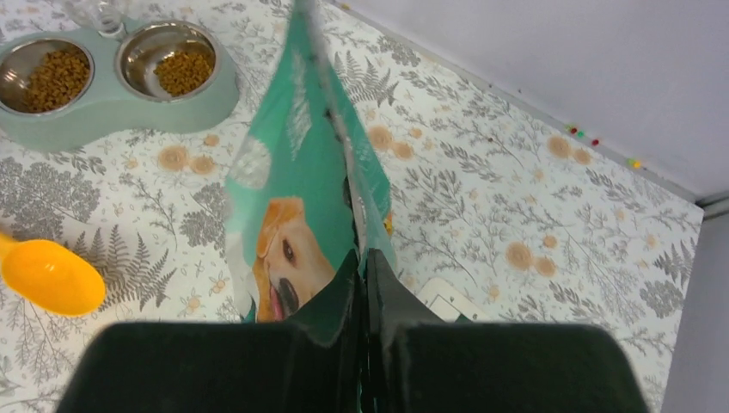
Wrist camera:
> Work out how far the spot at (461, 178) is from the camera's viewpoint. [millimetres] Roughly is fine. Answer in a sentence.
I'd say 553 millimeters.
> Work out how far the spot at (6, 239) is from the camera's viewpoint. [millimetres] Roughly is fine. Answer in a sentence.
I'd say 409 millimeters.
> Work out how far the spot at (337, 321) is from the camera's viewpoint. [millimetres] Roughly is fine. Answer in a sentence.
I'd say 78 millimeters.
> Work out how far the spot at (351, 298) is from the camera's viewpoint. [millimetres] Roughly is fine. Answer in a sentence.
I'd say 93 millimeters.
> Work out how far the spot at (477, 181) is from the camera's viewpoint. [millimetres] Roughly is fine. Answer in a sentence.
I'd say 555 millimeters.
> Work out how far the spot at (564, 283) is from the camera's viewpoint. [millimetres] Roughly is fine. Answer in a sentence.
I'd say 518 millimeters.
